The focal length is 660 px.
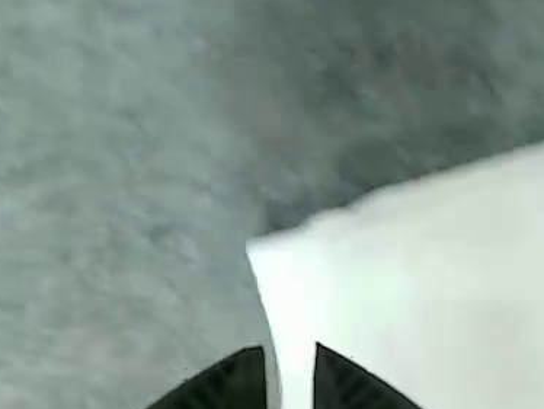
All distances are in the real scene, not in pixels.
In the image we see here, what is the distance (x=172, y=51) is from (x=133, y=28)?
1.2cm

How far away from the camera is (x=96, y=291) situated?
0.192 meters

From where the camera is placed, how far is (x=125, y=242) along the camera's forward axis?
7.45 inches

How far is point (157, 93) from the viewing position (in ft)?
0.603

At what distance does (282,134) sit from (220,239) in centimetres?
3.4

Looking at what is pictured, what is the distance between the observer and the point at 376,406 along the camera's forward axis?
11.0 cm

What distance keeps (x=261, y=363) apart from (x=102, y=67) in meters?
0.100

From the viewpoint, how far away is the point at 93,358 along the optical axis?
0.636 feet

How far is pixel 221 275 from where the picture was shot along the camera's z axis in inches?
7.40

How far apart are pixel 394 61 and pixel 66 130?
0.092 metres

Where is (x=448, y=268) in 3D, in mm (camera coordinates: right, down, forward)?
(50, 18, 182)

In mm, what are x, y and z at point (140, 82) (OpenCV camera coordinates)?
(-36, -33, 184)

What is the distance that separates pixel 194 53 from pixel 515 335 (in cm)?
11.9

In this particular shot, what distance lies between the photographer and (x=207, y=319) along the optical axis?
0.622ft

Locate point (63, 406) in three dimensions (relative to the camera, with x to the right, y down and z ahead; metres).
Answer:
(-0.062, 0.061, 0.196)

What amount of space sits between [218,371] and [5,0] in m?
0.123

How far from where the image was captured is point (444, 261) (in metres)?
0.182

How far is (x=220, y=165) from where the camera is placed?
0.185 meters
